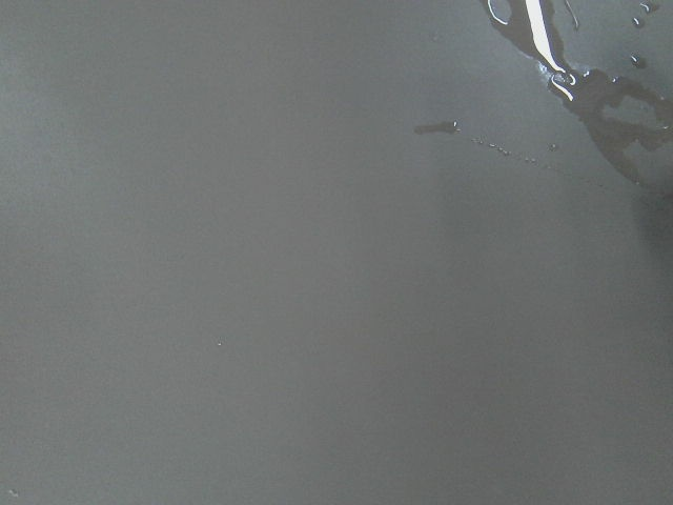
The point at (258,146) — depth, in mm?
Around 388mm.

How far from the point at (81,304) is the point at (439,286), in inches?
~10.6in

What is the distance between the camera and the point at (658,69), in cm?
43.7cm or so.

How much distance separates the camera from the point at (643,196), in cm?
About 41.6cm from the camera.

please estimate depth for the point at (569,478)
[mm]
Roughly 373mm from the viewpoint.

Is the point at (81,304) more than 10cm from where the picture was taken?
Yep

